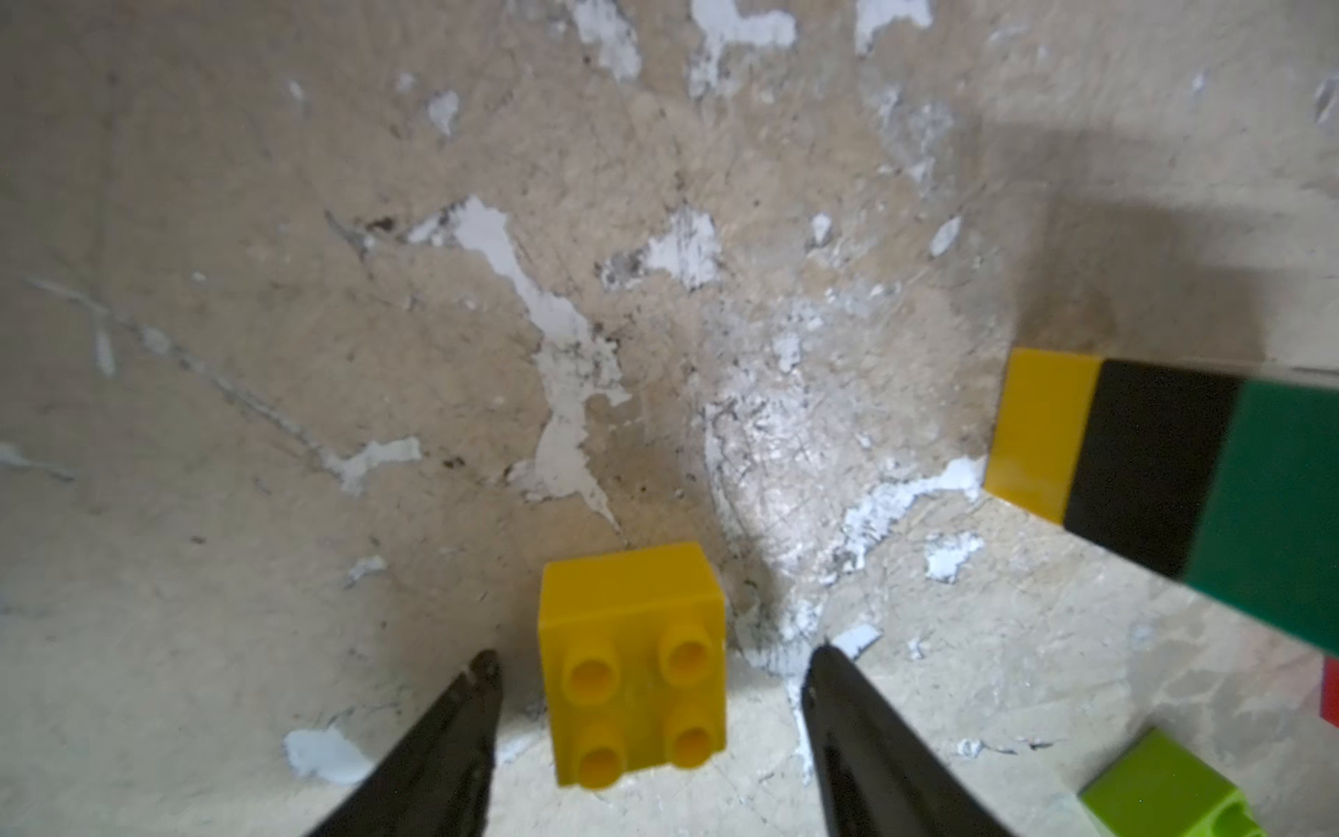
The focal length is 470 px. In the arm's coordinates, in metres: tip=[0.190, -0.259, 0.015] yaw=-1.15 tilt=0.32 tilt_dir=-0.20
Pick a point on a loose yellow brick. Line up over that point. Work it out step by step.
Loose yellow brick: at (630, 667)
Where the gripper would land: (664, 676)
Gap right in the picture ≈ -0.008 m
Gap up in the picture ≈ 0.014 m
Picture right, in the arm's axes = (cos(yaw), sin(yaw)) = (cos(-1.15), sin(-1.15)) = (0.408, -0.913)
Picture up, in the arm's axes = (-sin(yaw), cos(yaw)) = (0.913, 0.408)
Move = gap right × picture right + gap up × picture up = -0.008 × (0.408, -0.913) + 0.014 × (0.913, 0.408) = (0.010, 0.013) m
Goal = tip + move = (0.190, -0.259) + (0.010, 0.013) = (0.200, -0.246) m
Distance to move = √(0.010² + 0.013²) = 0.016 m
Lined up already (within 0.02 m)? 0.016 < 0.02, so yes
